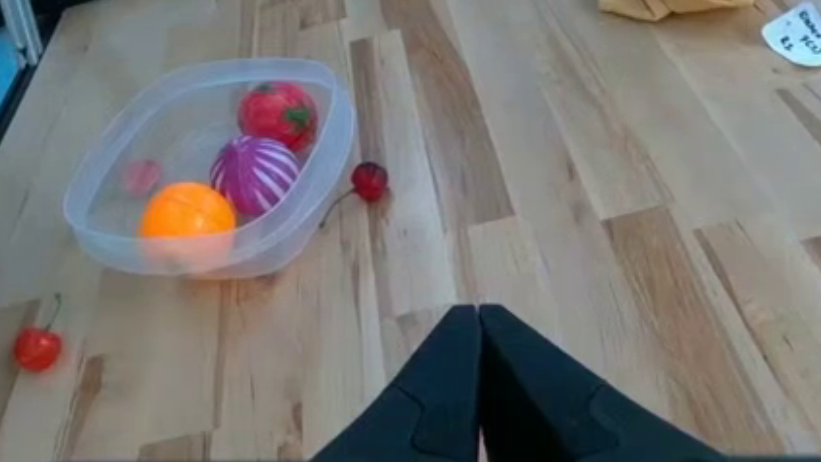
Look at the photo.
Q: Left or right: where is the container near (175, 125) relative to the jaws?
A: Left
Q: how far forward must the claw go to be level with the container
Measure in centimeters. A rough figure will do.
A: 37 cm
Q: I need to know which of the white tag near (796, 35) and the red fruit near (276, 107) is closer to the gripper fingertips.
A: The red fruit
Q: Relative to the gripper's current aim, how far over and up or down is the red toy near (37, 344) in centimeters? A rough figure will do.
A: 23 cm left, then 14 cm down
Q: What's the camera's distance to the red toy near (37, 344) in centimeters? A rough figure will do.
A: 36 cm
